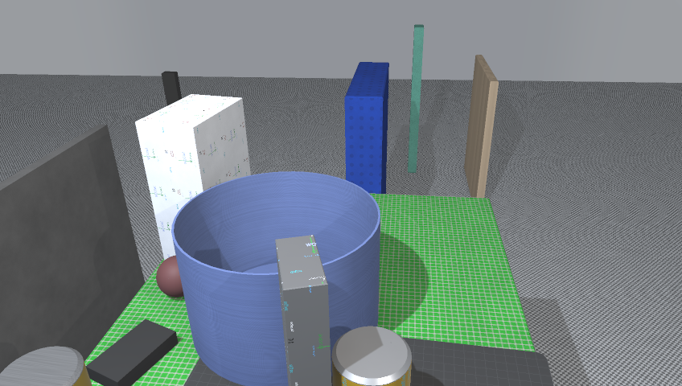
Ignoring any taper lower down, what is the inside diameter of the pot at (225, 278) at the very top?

9.5 inches

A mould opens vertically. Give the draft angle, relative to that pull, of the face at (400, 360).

89°

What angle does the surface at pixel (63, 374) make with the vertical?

90°

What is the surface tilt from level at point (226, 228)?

90°

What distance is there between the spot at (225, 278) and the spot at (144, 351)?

7.0 inches

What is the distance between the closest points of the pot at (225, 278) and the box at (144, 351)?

0.7 inches

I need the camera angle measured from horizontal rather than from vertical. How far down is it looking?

27°

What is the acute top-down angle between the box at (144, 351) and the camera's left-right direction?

63°

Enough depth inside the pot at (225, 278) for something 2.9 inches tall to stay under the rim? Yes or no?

yes

